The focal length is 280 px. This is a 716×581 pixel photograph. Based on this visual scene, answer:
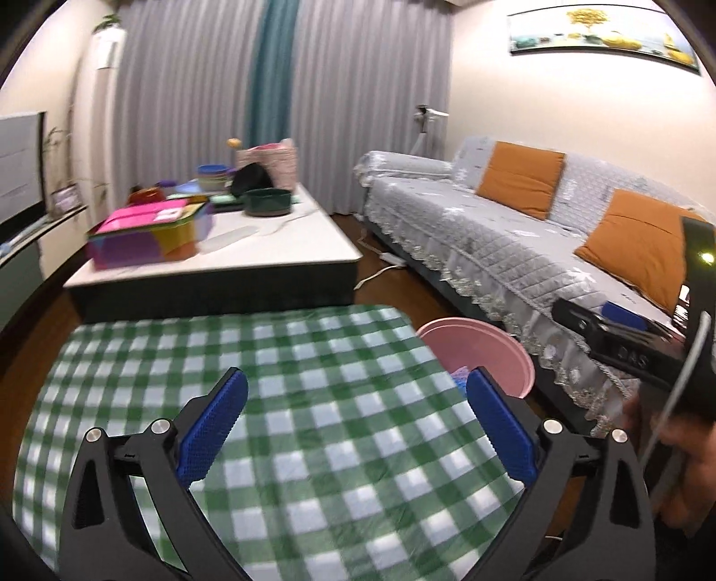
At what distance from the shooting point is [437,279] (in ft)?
3.776

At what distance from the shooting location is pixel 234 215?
682mm

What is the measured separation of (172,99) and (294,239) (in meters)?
2.101

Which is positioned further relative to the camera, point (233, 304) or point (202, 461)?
point (233, 304)

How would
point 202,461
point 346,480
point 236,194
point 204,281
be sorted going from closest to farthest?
point 202,461 < point 346,480 < point 204,281 < point 236,194

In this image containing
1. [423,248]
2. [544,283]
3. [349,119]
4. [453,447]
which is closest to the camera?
[453,447]

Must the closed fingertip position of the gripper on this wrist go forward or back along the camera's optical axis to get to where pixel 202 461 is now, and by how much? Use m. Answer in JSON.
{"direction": "back", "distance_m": 0.066}

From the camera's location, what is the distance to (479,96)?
164.0 centimetres

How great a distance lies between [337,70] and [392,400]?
240.3 cm

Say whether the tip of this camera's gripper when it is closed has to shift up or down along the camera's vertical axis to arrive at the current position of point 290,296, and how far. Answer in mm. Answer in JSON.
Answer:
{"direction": "up", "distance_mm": 27}

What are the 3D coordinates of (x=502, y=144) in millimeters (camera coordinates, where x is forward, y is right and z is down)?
(1341, 881, -902)

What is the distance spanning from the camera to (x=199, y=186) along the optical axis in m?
0.792

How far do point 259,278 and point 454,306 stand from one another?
3.084 ft

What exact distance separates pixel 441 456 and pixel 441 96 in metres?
2.767

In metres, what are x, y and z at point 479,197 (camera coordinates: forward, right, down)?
(1.434, 0.705, -0.548)

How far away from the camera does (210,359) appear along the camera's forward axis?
364 millimetres

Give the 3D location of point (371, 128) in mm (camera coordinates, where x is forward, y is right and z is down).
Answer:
(2070, 109, -1396)

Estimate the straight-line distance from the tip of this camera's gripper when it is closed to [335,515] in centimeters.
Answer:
19.6

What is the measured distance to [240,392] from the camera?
103mm

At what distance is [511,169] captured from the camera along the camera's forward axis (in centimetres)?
126.9

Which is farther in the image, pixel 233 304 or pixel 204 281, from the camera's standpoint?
pixel 233 304

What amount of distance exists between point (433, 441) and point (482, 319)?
0.712 meters

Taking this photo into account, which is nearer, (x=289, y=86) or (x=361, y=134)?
(x=289, y=86)

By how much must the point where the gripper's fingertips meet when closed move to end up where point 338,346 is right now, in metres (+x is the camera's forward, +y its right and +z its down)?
(0.296, -0.032, 0.052)

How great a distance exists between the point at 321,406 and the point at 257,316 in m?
0.214

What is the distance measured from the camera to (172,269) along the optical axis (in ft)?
1.259

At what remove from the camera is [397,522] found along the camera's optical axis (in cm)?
19.6
